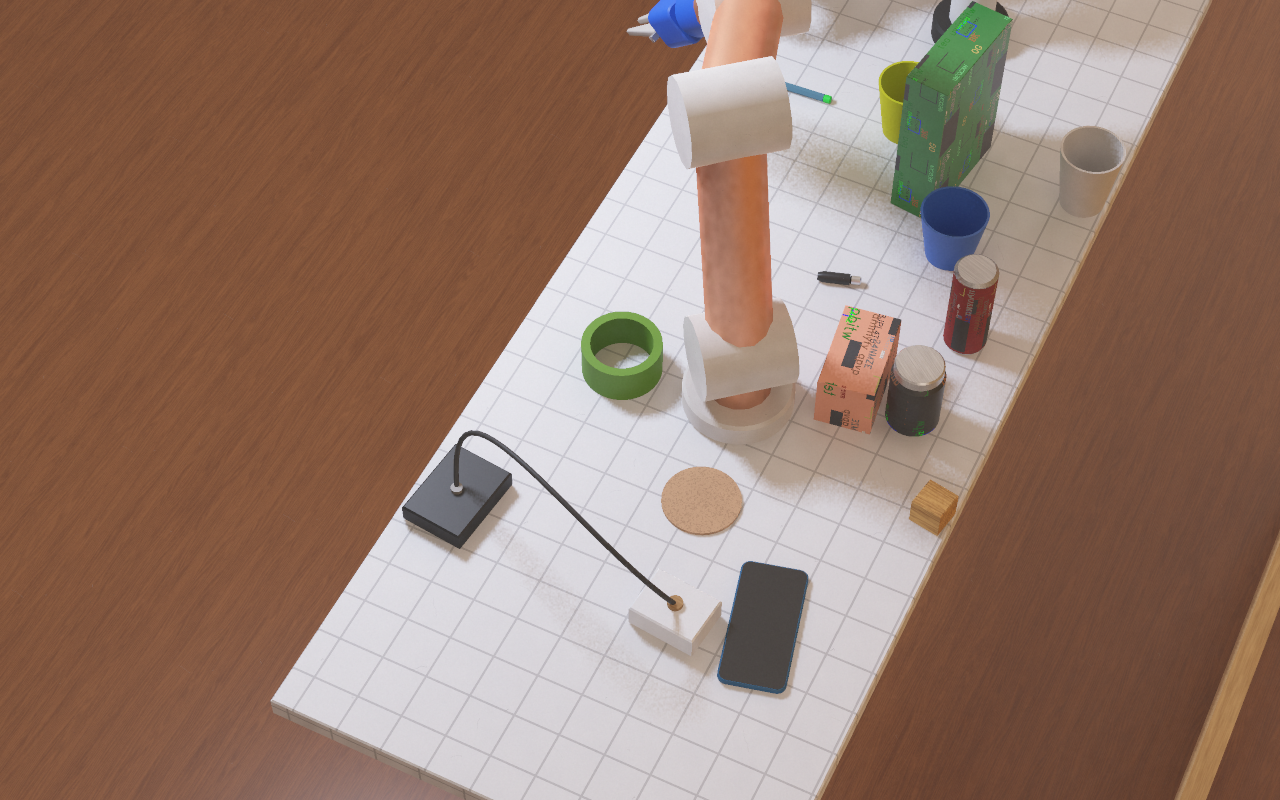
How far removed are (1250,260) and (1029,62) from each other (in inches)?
46.76

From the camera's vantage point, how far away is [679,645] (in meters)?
2.567

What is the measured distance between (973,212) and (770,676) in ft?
2.274

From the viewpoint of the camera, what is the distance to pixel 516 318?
4067mm

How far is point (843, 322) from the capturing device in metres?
2.756

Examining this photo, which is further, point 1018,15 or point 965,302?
point 1018,15

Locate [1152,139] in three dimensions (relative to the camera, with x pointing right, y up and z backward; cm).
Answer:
(95.3, 48.4, -431.7)

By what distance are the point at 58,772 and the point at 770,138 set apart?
1707 mm

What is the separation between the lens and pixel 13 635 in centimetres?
368.6

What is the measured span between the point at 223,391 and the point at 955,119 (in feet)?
5.296

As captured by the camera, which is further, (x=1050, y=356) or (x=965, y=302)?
(x=1050, y=356)

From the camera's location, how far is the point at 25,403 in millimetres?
3959

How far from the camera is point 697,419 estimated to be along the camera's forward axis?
2.736m

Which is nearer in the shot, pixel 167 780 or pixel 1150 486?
pixel 167 780

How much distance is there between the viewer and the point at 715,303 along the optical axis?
8.608 ft

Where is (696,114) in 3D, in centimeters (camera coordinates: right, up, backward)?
(5.9, 30.0, -244.0)

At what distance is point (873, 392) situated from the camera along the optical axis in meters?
2.694
